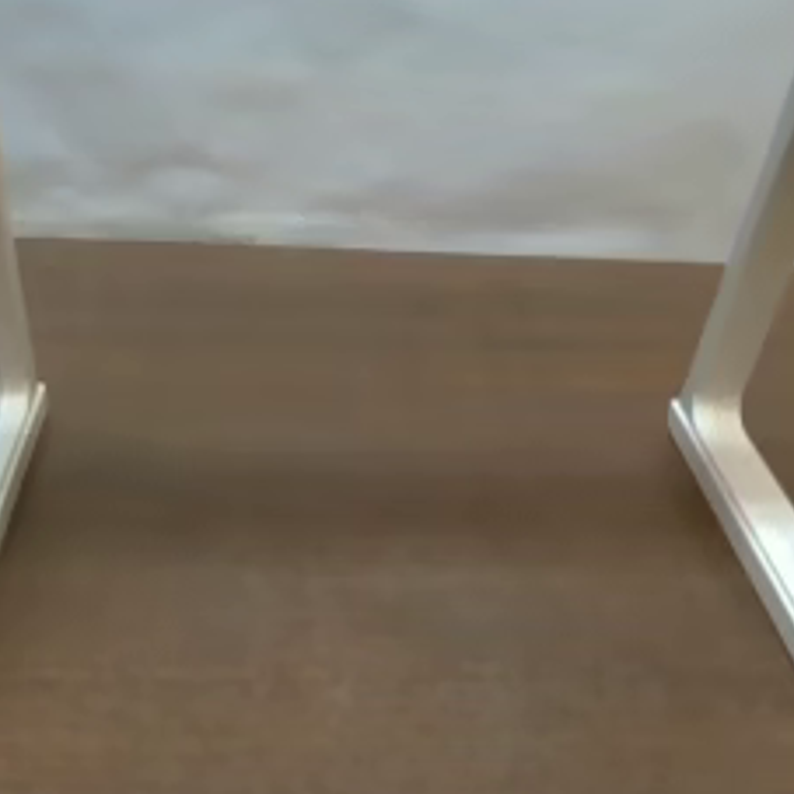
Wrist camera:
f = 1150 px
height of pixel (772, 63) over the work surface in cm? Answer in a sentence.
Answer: Relative to the work surface, the height of pixel (772, 63) is 11.3 cm.
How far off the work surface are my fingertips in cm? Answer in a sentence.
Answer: To bring its tips level with the work surface, the hand must descend 17.8 cm.
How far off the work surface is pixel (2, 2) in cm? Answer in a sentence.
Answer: Measured up from the work surface, pixel (2, 2) is at 11.9 cm.
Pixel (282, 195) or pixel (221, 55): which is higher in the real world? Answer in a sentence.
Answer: Of pixel (282, 195) and pixel (221, 55), pixel (221, 55) is higher.
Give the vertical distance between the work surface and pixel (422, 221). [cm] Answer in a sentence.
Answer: Relative to the work surface, the height of pixel (422, 221) is 1.6 cm.
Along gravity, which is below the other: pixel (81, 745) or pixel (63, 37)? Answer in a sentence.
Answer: Of pixel (81, 745) and pixel (63, 37), pixel (81, 745) is lower.
